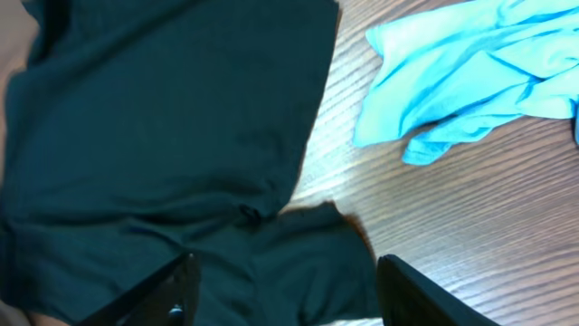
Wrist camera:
For this image, determine the depth of the surface at (125, 176). Answer in centimetres.
41.0 cm
Estimate depth: the surface at (40, 202). Answer in centimetres.
46.2 cm
Which one's nearer, the surface at (521, 55) or the surface at (330, 246)?
The surface at (521, 55)
I'm checking: the surface at (507, 291) further than 50 cm from the camera?
No
Is the separation between the surface at (537, 259) and the camera under 15 cm?
No
What's the depth to the surface at (352, 177) in centimetres?
32.7 cm
